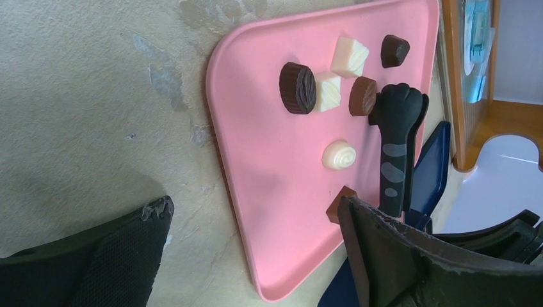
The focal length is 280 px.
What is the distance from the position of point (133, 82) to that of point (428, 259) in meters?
0.13

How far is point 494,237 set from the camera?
208 mm

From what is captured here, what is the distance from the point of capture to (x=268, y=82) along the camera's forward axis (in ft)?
0.58

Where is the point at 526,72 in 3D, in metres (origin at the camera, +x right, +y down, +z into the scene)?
(0.486, -0.162, 0.528)

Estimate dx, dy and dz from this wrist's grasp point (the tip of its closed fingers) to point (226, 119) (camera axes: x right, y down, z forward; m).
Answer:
(-0.021, -0.047, 0.015)

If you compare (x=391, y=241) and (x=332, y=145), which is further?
(x=332, y=145)

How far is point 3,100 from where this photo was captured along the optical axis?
3.84 inches

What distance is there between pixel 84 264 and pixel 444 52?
1.404ft

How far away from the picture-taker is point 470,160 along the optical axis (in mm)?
587

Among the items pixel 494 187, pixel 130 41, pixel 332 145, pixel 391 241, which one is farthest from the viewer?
pixel 494 187

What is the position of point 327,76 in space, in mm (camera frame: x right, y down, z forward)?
(38, -58, 201)

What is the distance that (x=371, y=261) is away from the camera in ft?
0.38

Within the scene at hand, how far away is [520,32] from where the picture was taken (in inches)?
18.73

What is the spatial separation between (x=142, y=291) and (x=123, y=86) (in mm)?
89

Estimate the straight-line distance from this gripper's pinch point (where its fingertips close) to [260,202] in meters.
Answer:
0.06

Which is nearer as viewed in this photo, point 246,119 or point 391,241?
point 391,241

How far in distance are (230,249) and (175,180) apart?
7.4cm

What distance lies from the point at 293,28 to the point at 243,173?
101 mm

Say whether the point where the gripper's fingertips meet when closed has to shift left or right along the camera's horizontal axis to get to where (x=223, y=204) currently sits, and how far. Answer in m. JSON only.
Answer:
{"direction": "left", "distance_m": 0.026}

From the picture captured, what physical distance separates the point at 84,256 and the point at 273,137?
0.439 ft

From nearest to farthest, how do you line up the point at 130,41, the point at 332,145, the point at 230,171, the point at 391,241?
the point at 391,241 < the point at 130,41 < the point at 230,171 < the point at 332,145

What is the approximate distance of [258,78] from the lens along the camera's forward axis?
0.17 m

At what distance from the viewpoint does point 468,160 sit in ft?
1.93

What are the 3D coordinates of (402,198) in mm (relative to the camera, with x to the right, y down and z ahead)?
(126, 42, 273)

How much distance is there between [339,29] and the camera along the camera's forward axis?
211mm

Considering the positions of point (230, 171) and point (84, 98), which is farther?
point (230, 171)

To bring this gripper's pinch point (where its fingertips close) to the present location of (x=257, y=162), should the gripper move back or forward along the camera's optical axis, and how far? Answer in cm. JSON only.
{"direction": "forward", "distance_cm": 4.2}
